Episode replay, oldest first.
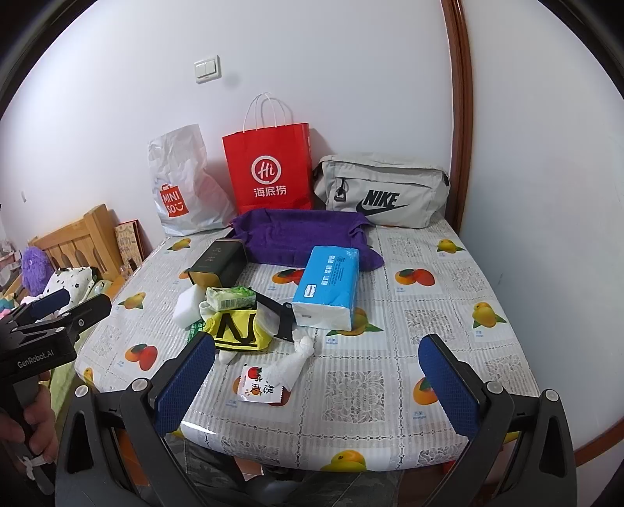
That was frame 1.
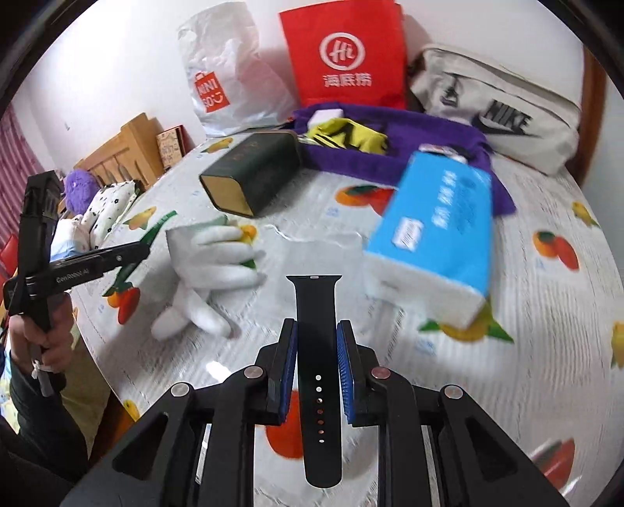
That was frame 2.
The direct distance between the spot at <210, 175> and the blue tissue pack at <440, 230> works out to 9.8 inches.
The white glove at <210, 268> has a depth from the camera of 8.5 inches.
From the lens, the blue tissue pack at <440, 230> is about 5.8 inches away.
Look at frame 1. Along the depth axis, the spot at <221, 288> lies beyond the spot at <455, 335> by 2.7 inches.
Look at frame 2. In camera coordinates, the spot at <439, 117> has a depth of 13.1 inches.
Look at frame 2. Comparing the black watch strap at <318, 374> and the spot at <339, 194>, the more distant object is the spot at <339, 194>.
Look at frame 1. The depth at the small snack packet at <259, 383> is 11.6 inches.
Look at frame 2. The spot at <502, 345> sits 5.6 inches from the camera.
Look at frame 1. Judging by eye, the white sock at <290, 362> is 12.2 inches from the camera.
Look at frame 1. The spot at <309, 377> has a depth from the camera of 12.0 inches.
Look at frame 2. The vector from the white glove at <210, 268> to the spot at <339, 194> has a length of 6.8 inches.
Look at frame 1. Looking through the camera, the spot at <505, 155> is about 17.3 inches away.
